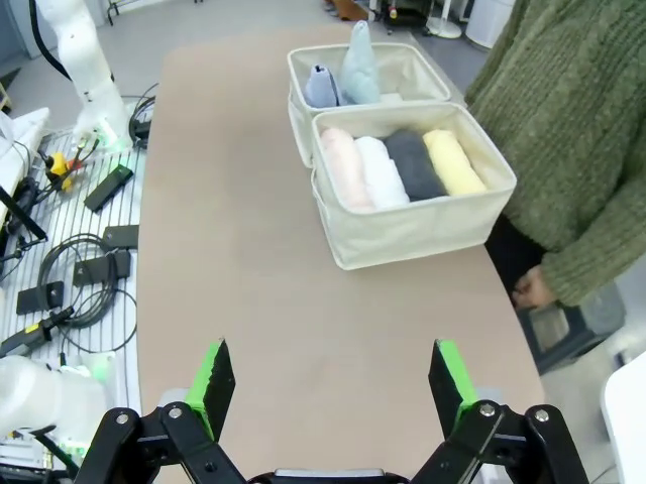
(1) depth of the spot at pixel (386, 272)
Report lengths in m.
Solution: approx. 0.576 meters
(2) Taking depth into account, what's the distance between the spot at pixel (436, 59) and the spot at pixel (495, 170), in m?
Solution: approx. 2.477 meters
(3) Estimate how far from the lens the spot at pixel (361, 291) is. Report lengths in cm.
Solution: approx. 55.7 centimeters
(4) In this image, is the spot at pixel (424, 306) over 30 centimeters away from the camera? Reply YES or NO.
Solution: YES
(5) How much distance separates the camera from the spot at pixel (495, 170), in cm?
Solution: approx. 54.0 centimeters
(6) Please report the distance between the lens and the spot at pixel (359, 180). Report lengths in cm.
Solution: approx. 53.8 centimeters
